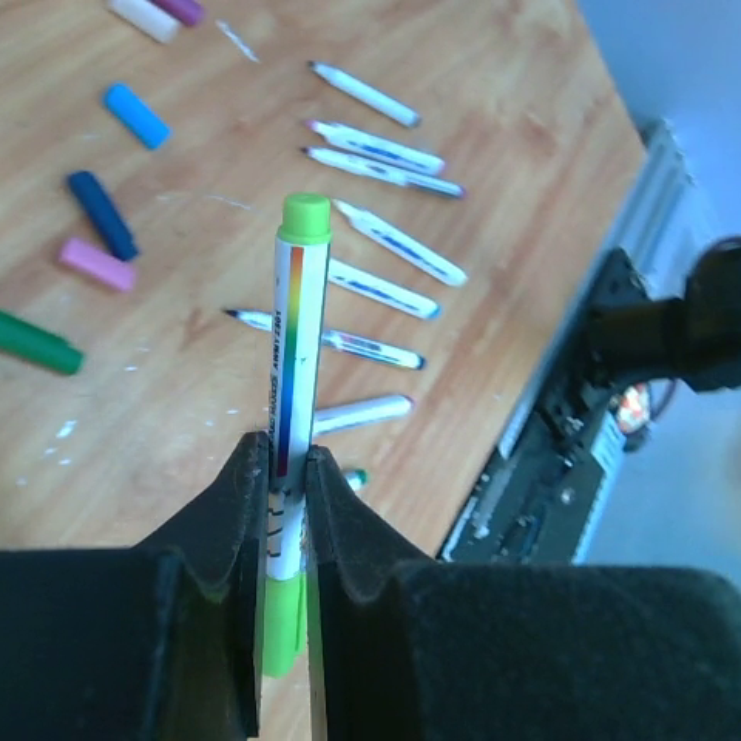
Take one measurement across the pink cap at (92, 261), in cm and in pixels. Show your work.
Physical size: about 3.2 cm
Opposite edges: (62, 247), (135, 281)
Size in pixels = sqrt((135 - 62)^2 + (281 - 247)^2) = 81 px
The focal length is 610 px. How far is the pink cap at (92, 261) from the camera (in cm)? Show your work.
Distance = focal length * physical size / size in pixels = 610 * 3.2 / 81 = 24.1 cm
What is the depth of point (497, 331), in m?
0.426
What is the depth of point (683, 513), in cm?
57.0
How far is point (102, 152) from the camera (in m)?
0.269
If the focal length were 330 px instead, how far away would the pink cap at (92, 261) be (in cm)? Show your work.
Distance = focal length * physical size / size in pixels = 330 * 3.2 / 81 = 13.0 cm
